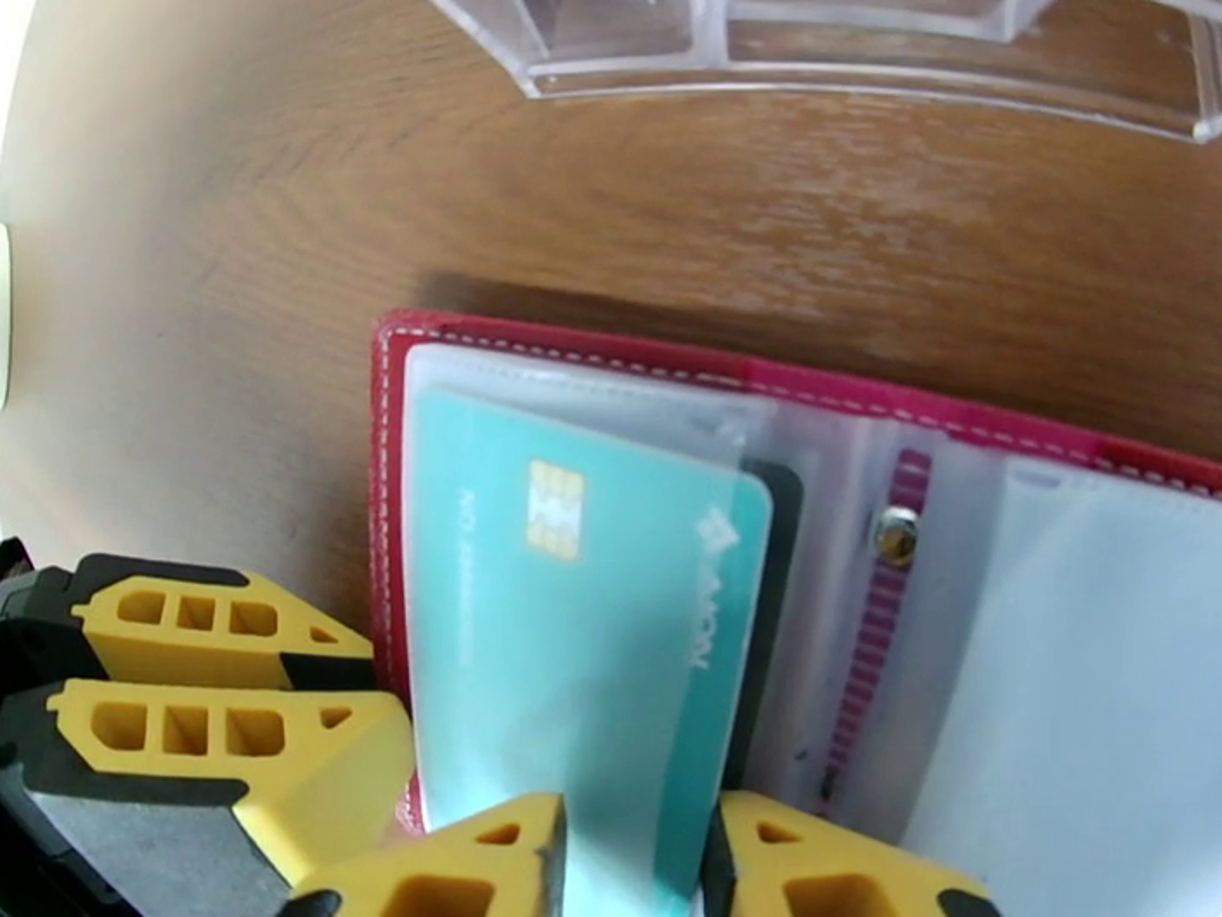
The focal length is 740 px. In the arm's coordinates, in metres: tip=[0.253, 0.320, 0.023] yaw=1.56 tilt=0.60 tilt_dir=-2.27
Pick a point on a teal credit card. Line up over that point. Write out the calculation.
Teal credit card: pixel (569, 624)
Where the gripper would land: (681, 797)
Error right in the image ~ -0.014 m
Error up in the image ~ 0.025 m
Image right, in the arm's axes = (cos(yaw), sin(yaw)) = (cos(1.56), sin(1.56)) = (0.011, 1.000)
Image up, in the arm's axes = (-sin(yaw), cos(yaw)) = (-1.000, 0.011)
Move = error right * image right + error up * image up = -0.014 * (0.011, 1.000) + 0.025 * (-1.000, 0.011) = (-0.025, -0.014) m
Goal = tip + move = (0.253, 0.320) + (-0.025, -0.014) = (0.228, 0.306) m
Length of the move = sqrt((-0.025)**2 + (-0.014)**2) = 0.029 m
Lined up before moving (within 0.02 m)? 0.029 >= 0.02, so no
